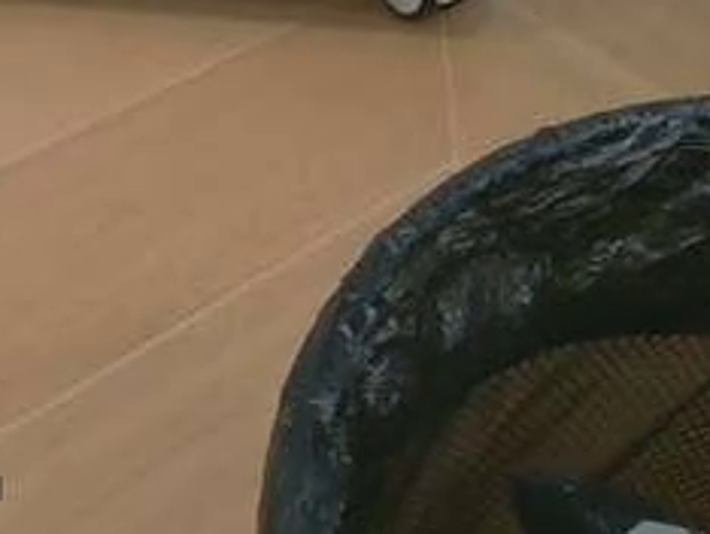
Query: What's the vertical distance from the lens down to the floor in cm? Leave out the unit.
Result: 43.8
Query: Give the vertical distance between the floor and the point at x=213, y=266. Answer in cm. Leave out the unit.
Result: 0.0
